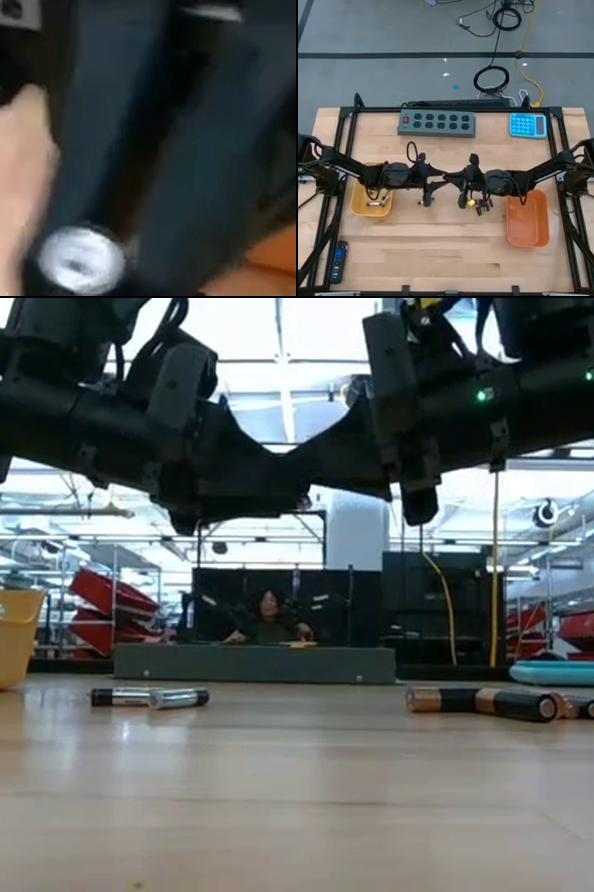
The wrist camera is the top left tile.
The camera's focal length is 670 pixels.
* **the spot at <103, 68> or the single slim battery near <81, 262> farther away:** the spot at <103, 68>
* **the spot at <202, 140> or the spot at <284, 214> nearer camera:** the spot at <202, 140>
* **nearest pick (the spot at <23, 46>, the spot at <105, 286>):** the spot at <105, 286>
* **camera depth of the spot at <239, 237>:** 9.8 centimetres
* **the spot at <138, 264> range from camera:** 8.5 centimetres
